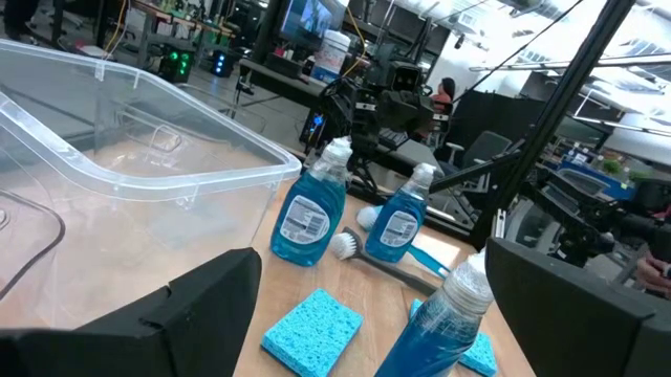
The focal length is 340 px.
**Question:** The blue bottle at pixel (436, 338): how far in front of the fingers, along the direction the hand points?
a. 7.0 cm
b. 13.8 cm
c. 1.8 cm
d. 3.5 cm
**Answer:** a

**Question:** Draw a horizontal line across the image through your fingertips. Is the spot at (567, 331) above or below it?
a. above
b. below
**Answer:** b

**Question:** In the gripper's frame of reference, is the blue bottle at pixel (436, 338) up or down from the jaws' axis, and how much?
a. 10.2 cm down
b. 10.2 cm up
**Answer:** a

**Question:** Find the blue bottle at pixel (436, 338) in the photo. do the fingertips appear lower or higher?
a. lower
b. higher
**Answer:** b

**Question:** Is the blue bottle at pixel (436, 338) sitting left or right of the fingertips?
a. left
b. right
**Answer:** b

